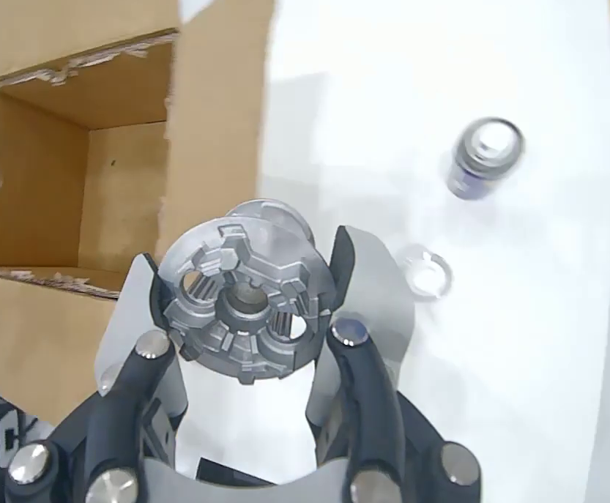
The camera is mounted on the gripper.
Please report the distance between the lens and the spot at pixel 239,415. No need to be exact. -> 428 mm
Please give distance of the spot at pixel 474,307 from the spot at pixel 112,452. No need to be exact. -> 353 mm
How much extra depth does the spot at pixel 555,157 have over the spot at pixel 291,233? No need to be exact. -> 225 mm
